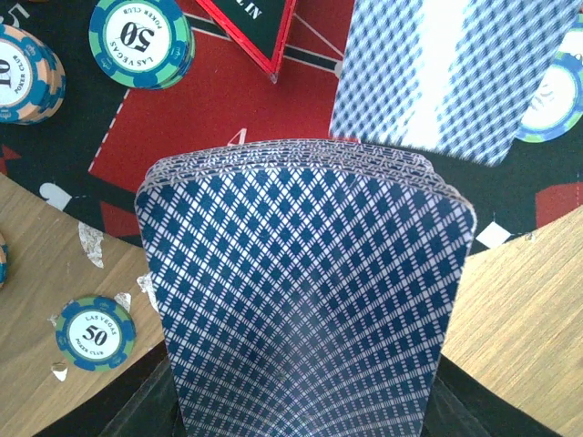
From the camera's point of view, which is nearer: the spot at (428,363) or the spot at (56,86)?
The spot at (428,363).
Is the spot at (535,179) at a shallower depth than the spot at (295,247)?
Nope.
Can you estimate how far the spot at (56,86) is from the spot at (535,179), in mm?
226mm.
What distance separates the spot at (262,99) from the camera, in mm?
166mm.
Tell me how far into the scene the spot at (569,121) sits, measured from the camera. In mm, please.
163mm.
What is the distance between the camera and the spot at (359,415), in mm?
77mm.
